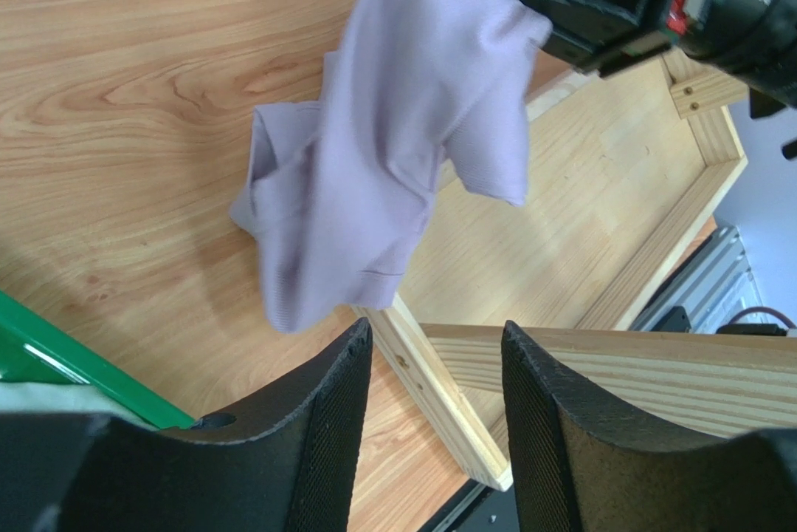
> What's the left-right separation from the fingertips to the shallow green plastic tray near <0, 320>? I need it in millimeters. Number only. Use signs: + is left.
192
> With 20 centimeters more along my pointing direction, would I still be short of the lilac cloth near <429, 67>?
No.
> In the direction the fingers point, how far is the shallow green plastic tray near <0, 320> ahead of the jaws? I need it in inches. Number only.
1.3
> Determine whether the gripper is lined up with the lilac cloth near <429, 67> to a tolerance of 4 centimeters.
Yes.
